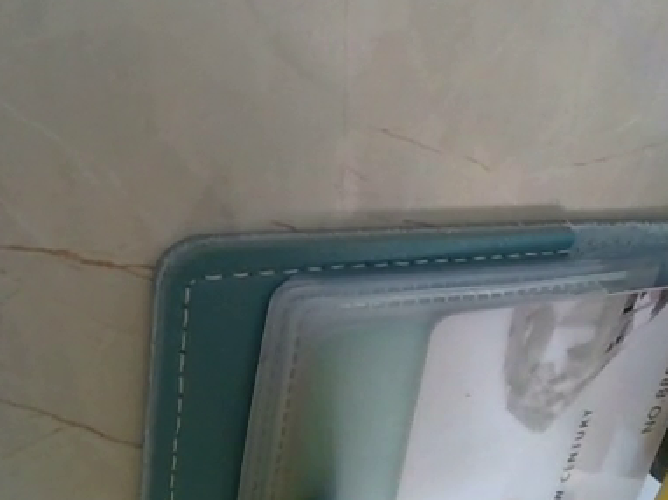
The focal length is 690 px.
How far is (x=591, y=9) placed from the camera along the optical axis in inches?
3.31

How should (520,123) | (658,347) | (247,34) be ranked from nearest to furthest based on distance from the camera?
(247,34), (520,123), (658,347)

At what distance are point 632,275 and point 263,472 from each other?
0.064m

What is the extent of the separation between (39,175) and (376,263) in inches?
1.56

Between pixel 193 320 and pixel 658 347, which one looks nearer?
pixel 193 320

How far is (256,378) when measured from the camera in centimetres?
8.2

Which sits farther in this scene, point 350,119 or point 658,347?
point 658,347

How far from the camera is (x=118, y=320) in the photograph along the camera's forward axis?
7.2cm

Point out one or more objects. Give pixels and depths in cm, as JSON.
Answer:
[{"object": "pale marbled table", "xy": [298, 44], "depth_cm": 6.8}, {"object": "white printed plastic card", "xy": [542, 430], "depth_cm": 10.9}, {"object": "small slate-blue folding card holder", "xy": [198, 394], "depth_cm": 7.9}]

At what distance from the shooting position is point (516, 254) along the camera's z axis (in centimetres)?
9.6

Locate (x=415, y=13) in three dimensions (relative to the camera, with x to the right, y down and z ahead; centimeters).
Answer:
(0.8, -2.5, 7.3)

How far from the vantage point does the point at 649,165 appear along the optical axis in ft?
0.337

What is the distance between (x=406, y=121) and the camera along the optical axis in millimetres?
78

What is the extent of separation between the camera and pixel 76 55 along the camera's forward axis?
0.059 meters

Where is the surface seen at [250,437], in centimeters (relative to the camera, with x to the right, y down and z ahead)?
(-1.0, 2.3, 8.4)

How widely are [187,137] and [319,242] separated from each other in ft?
0.066

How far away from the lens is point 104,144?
6.3 centimetres
